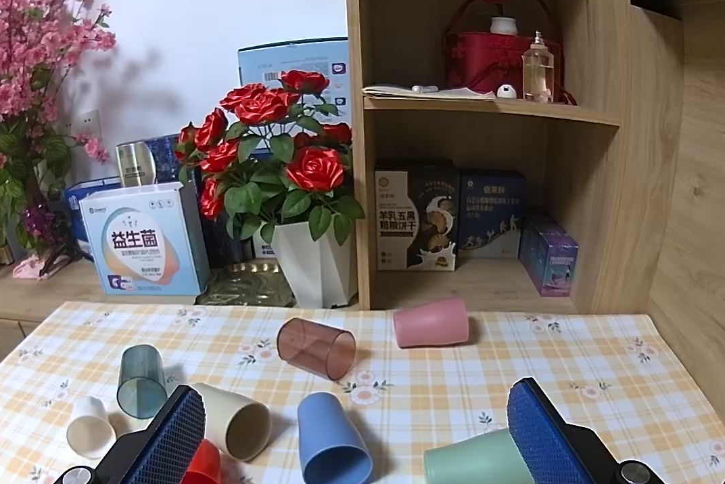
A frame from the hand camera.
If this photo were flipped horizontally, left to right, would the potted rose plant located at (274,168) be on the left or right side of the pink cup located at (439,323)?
Right.
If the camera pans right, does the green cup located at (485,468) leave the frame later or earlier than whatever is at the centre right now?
Later.
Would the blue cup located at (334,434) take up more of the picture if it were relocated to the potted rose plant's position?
No.
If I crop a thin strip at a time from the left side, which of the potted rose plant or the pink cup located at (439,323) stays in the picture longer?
The pink cup.
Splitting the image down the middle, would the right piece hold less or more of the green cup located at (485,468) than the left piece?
More.
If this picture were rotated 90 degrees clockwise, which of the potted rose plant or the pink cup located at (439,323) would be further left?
The pink cup.
